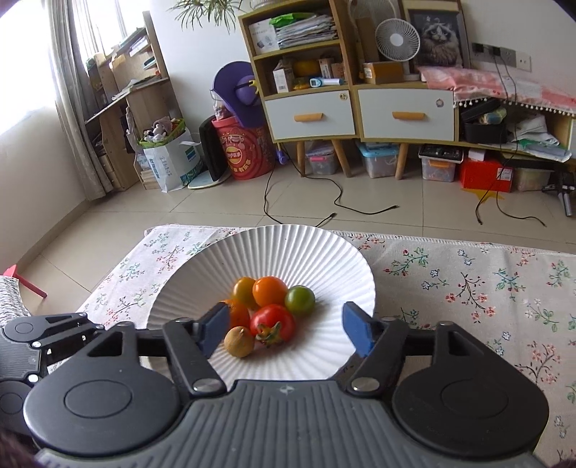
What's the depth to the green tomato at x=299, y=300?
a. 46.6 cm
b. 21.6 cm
b. 21.6 cm
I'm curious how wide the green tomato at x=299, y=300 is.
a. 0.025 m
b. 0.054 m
a. 0.025 m
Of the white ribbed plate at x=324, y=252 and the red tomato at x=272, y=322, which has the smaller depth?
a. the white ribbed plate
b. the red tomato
b. the red tomato
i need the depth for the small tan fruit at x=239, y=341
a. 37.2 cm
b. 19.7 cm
b. 19.7 cm
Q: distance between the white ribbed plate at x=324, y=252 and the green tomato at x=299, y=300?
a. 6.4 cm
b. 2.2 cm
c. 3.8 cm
a. 6.4 cm
